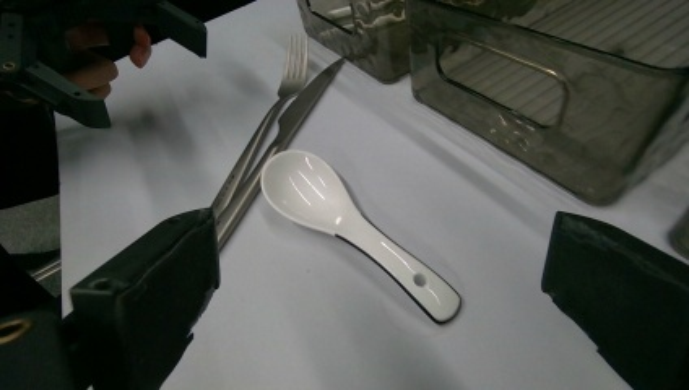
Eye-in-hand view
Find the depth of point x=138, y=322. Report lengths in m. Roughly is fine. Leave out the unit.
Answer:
0.06
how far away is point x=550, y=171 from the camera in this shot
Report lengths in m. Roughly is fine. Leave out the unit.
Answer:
0.19
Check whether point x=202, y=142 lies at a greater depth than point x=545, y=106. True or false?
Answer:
True.
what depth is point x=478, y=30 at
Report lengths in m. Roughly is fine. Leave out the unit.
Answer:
0.17
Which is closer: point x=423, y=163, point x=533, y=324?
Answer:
point x=533, y=324
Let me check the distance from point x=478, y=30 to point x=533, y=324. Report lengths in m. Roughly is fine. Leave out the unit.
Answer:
0.14
